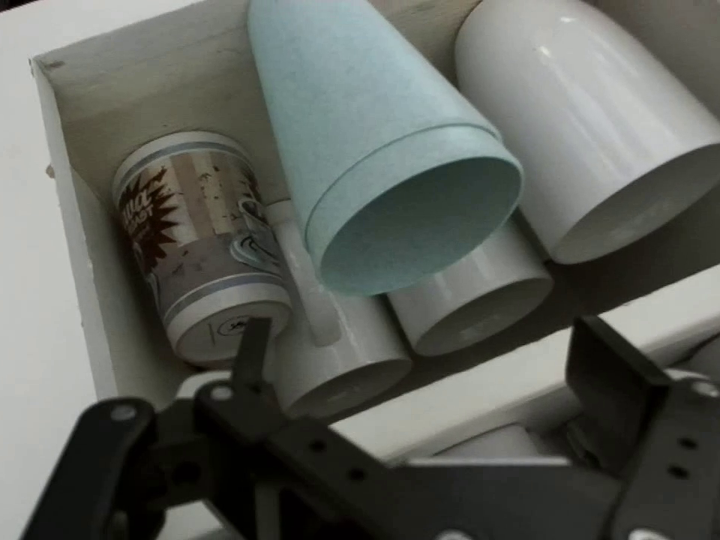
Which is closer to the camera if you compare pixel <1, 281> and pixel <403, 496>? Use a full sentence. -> Between pixel <1, 281> and pixel <403, 496>, the lens is nearest to pixel <403, 496>.
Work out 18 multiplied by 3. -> It is 54.
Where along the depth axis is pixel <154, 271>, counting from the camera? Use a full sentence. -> Pixel <154, 271> is at a depth of 29.3 centimeters.
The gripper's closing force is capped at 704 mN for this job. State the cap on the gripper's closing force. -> The closing force is capped at 704 mN.
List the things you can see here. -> There are pale blue stacked cups, several white cups and mugs, a mug with a printed design, a white divided compartment and a black gripper.
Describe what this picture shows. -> A black robotic gripper is positioned over a white compartment holding several cups and mugs lying on their sides.
